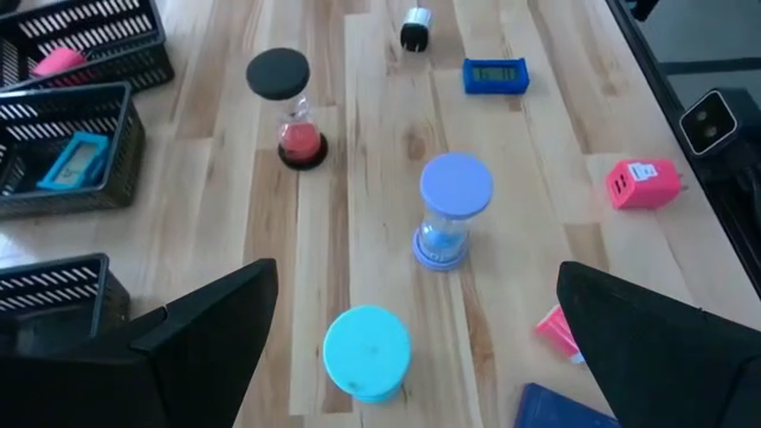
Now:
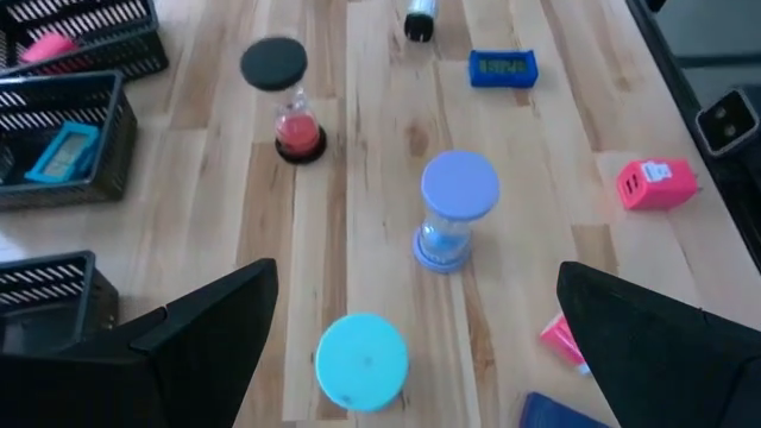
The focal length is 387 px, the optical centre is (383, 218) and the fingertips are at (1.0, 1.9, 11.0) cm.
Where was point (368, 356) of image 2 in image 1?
[373, 345]
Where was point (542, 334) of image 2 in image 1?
[538, 326]
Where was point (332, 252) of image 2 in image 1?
[335, 253]
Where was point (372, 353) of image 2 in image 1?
[378, 343]
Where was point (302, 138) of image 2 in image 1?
[304, 145]
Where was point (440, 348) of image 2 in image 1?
[440, 343]
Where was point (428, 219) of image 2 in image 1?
[427, 218]
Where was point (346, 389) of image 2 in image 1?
[353, 376]
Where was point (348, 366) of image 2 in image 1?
[356, 355]
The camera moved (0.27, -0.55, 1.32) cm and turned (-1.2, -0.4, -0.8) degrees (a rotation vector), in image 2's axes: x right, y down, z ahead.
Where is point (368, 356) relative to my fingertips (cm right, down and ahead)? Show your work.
Match in image 1: (373, 345)
Lens distortion: small
With the camera's turn undone = (373, 345) rotated by (1.2, 0.4, 0.8) degrees = (374, 336)
Shift in y = 336 - 356 = -20 px
Pixels from centre = 336 - 218 = 118 px
Depth = (focal length · move down - pixels from centre · move ahead) / shift = (387 · (-0.55) - 118 · 1.32) / (-20) = (-212.85 - 155.76) / (-20) = -368.61 / (-20) = 18.4 cm
Right of the camera = (x - centre x) · depth / focal length = (368 - 383) · 18.4 / 387 = -0.7 cm
Down from the camera = (y - centre y) · depth / focal length = (356 - 218) · 18.4 / 387 = 6.6 cm
Offset = (right, down, depth) - fingertips = (-0.7, 6.6, 18.4) - (1.0, 1.9, 11.0) = (-1.7, 4.7, 7.4) cm
Would the fingertips close on that exact spot? no
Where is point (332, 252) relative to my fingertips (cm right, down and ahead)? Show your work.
Match in image 1: (335, 253)
Lens distortion: small
With the camera's turn undone = (335, 253) rotated by (1.2, 0.4, 0.8) degrees = (337, 244)
Shift in y = 244 - 252 = -8 px, too small to triangulate
Depth by eye ≈ 31.0 cm
Right of the camera = (x - centre x) · depth / focal length = (332 - 383) · 31.0 / 387 = -4.1 cm
Down from the camera = (y - centre y) · depth / focal length = (252 - 218) · 31.0 / 387 = 2.7 cm
Offset = (right, down, depth) - fingertips = (-4.1, 2.7, 31.0) - (1.0, 1.9, 11.0) = (-5.1, 0.8, 20.0) cm
Would the fingertips close on that exact spot? no
